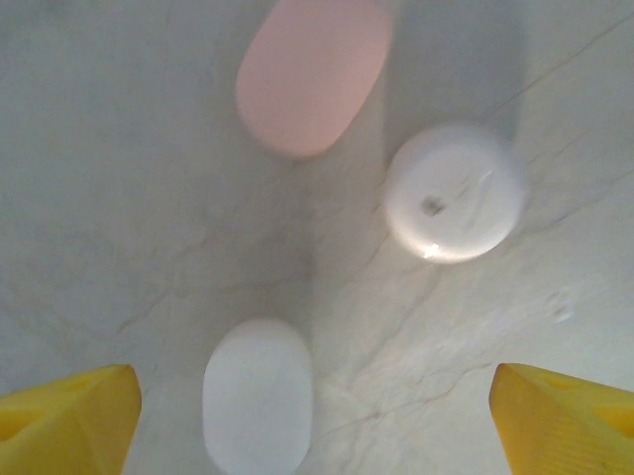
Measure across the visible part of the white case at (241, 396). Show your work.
Actual size ≈ 4.0 cm
Edge pixels: (202, 396), (312, 396)
Size in the image = 312 - 202 = 110 px
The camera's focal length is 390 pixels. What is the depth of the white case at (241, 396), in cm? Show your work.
Distance from the camera = focal length * actual size / size in the image = 390 * 4.0 / 110 = 14.2 cm
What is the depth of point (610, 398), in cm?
6.7
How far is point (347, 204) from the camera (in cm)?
15.5
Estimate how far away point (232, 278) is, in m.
0.160
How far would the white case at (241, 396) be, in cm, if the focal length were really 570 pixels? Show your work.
Distance from the camera = focal length * actual size / size in the image = 570 * 4.0 / 110 = 20.7 cm
